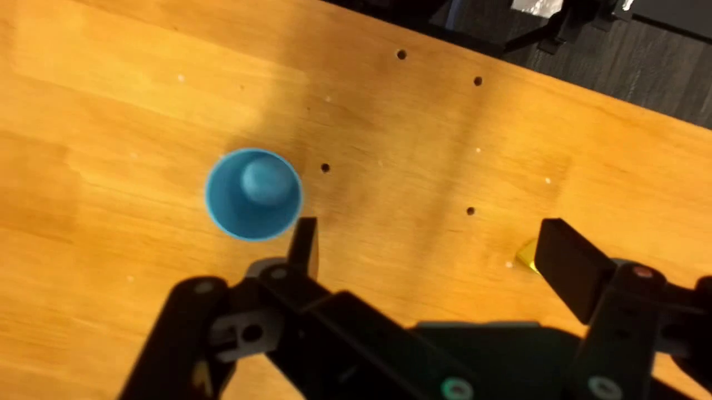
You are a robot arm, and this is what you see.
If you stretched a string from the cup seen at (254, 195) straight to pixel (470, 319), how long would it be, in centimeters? That's roughly 27.3 centimeters.
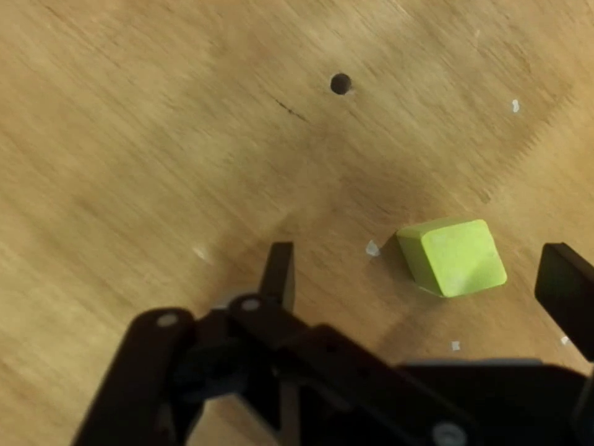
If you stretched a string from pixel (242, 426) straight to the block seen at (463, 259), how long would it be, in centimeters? That's roughly 12.5 centimeters.
